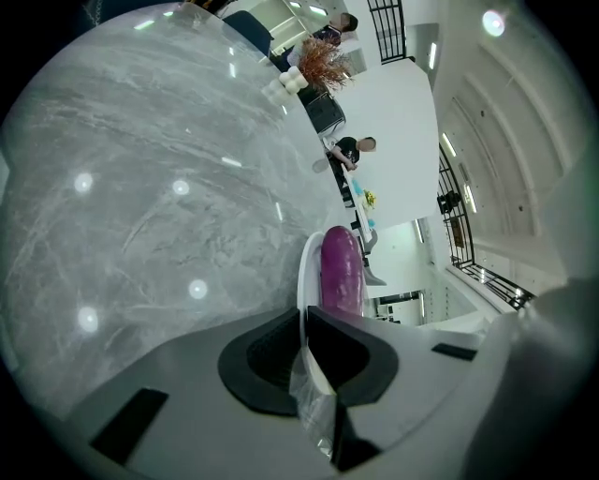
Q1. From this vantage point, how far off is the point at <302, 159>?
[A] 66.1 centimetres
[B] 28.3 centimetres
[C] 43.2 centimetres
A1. B

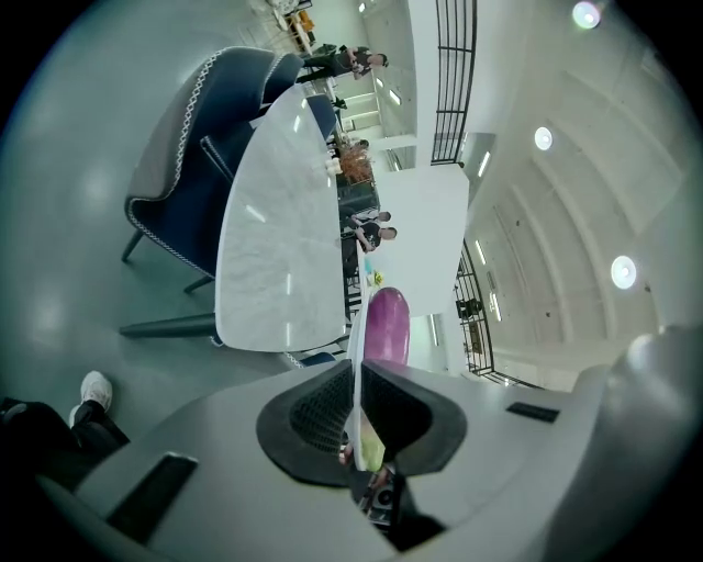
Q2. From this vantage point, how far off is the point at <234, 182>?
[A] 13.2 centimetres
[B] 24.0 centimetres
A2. B

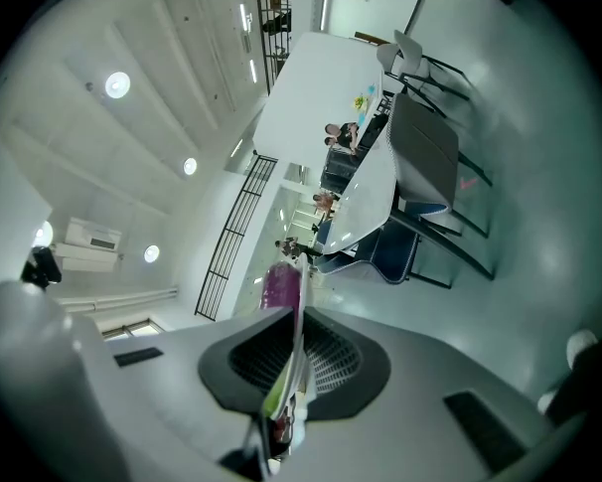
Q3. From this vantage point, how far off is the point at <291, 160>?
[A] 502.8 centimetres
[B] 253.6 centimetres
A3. A

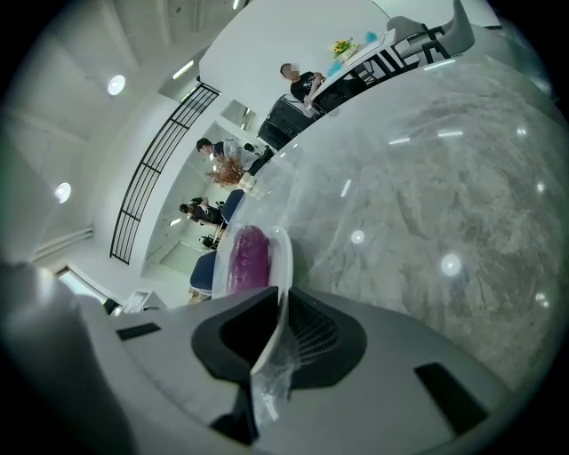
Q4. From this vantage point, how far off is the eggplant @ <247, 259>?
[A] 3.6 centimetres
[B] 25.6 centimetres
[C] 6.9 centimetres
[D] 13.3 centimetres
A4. D

